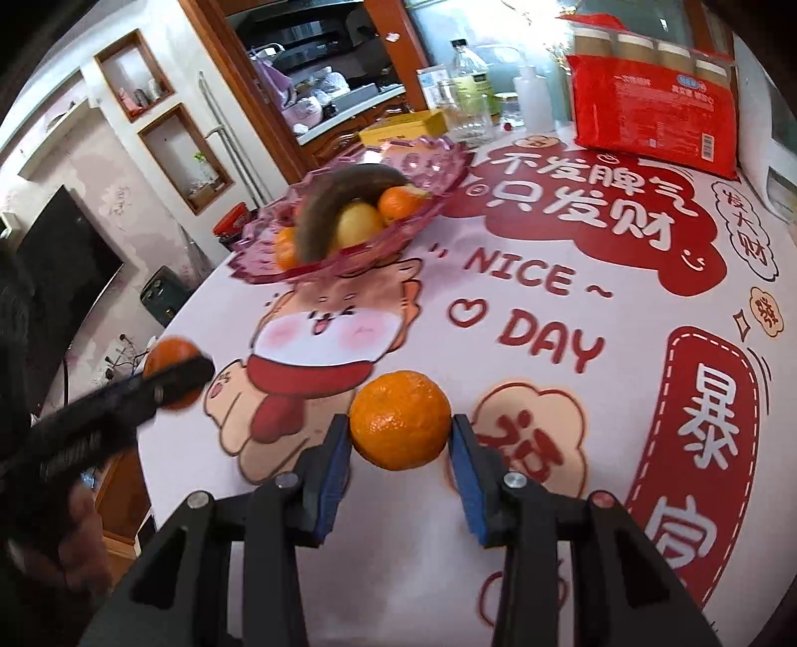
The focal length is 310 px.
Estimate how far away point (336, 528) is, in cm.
15.8
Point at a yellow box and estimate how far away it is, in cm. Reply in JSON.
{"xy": [430, 122], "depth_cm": 47.8}
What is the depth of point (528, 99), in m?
0.358
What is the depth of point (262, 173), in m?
1.249
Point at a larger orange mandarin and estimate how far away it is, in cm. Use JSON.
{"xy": [399, 418], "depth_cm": 10.3}
